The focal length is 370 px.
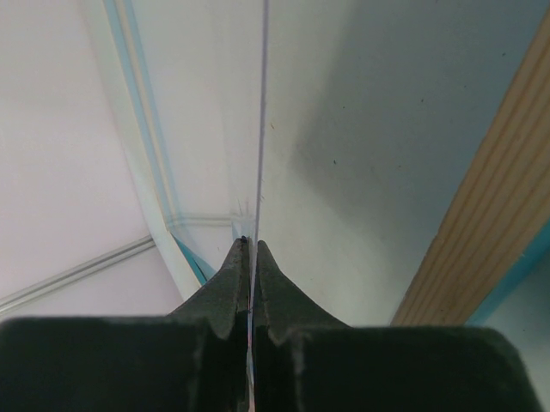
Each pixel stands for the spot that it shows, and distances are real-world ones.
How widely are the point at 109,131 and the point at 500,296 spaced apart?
726 millimetres

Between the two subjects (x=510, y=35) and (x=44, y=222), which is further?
(x=44, y=222)

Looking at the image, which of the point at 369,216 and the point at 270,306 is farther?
the point at 369,216

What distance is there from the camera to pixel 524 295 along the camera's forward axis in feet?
0.295

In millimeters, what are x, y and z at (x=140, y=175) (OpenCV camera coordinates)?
(-253, -57, 682)

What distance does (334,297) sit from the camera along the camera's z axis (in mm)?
178

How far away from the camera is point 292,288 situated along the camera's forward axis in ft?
0.315

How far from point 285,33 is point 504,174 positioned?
0.279 ft

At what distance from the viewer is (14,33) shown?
0.482 meters

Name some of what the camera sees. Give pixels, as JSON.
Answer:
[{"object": "thin clear pane", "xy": [262, 103]}]

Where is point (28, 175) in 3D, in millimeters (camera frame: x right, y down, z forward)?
(-463, -57, 666)

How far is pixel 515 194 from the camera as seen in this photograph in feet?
0.261

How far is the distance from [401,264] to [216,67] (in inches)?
5.55

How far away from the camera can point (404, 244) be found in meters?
0.120

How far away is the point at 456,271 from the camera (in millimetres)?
103

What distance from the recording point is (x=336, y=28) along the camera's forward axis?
108 mm

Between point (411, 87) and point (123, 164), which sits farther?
point (123, 164)

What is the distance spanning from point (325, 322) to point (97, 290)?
3.435ft
